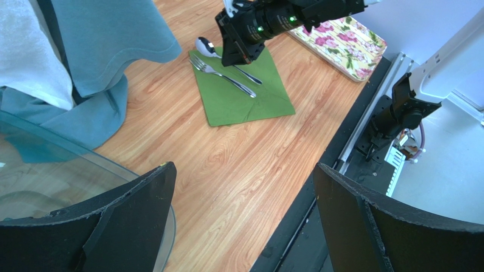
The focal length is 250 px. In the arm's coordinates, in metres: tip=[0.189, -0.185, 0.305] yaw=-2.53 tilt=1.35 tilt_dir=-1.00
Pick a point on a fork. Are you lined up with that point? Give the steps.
Fork: at (200, 65)
Going straight down, the gripper lands at: (208, 228)
Gap right in the image ≈ -0.046 m
Gap up in the image ≈ 0.337 m
Image right, in the arm's axes = (cos(yaw), sin(yaw)) = (cos(-2.53), sin(-2.53)) = (-0.819, -0.574)
Image up, in the arm's axes = (-sin(yaw), cos(yaw)) = (0.574, -0.819)
Move = gap right × image right + gap up × image up = -0.046 × (-0.819, -0.574) + 0.337 × (0.574, -0.819) = (0.231, -0.250) m
New position = tip + move = (0.189, -0.185) + (0.231, -0.250) = (0.420, -0.435) m
Distance to move = √(0.231² + (-0.250)²) = 0.340 m
Lined up (within 0.02 m)? 0.340 ≥ 0.02, so no
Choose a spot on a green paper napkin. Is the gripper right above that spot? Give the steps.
Green paper napkin: at (232, 108)
Going straight down, the gripper lands at: (208, 228)
Gap right in the image ≈ 0.031 m
Gap up in the image ≈ 0.239 m
Image right, in the arm's axes = (cos(yaw), sin(yaw)) = (cos(-2.53), sin(-2.53)) = (-0.819, -0.574)
Image up, in the arm's axes = (-sin(yaw), cos(yaw)) = (0.574, -0.819)
Move = gap right × image right + gap up × image up = 0.031 × (-0.819, -0.574) + 0.239 × (0.574, -0.819) = (0.112, -0.214) m
New position = tip + move = (0.189, -0.185) + (0.112, -0.214) = (0.301, -0.399) m
Distance to move = √(0.112² + (-0.214)²) = 0.242 m
Lined up (within 0.02 m)? 0.242 ≥ 0.02, so no
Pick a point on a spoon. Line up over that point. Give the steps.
Spoon: at (204, 45)
Going straight down, the gripper lands at: (208, 228)
Gap right in the image ≈ -0.042 m
Gap up in the image ≈ 0.363 m
Image right, in the arm's axes = (cos(yaw), sin(yaw)) = (cos(-2.53), sin(-2.53)) = (-0.819, -0.574)
Image up, in the arm's axes = (-sin(yaw), cos(yaw)) = (0.574, -0.819)
Move = gap right × image right + gap up × image up = -0.042 × (-0.819, -0.574) + 0.363 × (0.574, -0.819) = (0.243, -0.273) m
New position = tip + move = (0.189, -0.185) + (0.243, -0.273) = (0.432, -0.458) m
Distance to move = √(0.243² + (-0.273)²) = 0.365 m
Lined up to begin with (within 0.02 m)? 0.365 ≥ 0.02, so no
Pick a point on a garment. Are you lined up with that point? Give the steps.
Garment: at (110, 32)
Going straight down, the gripper lands at: (208, 228)
Gap right in the image ≈ -0.159 m
Gap up in the image ≈ 0.214 m
Image right, in the arm's axes = (cos(yaw), sin(yaw)) = (cos(-2.53), sin(-2.53)) = (-0.819, -0.574)
Image up, in the arm's axes = (-sin(yaw), cos(yaw)) = (0.574, -0.819)
Move = gap right × image right + gap up × image up = -0.159 × (-0.819, -0.574) + 0.214 × (0.574, -0.819) = (0.253, -0.084) m
New position = tip + move = (0.189, -0.185) + (0.253, -0.084) = (0.442, -0.269) m
Distance to move = √(0.253² + (-0.084)²) = 0.267 m
Lined up (within 0.02 m)? 0.267 ≥ 0.02, so no
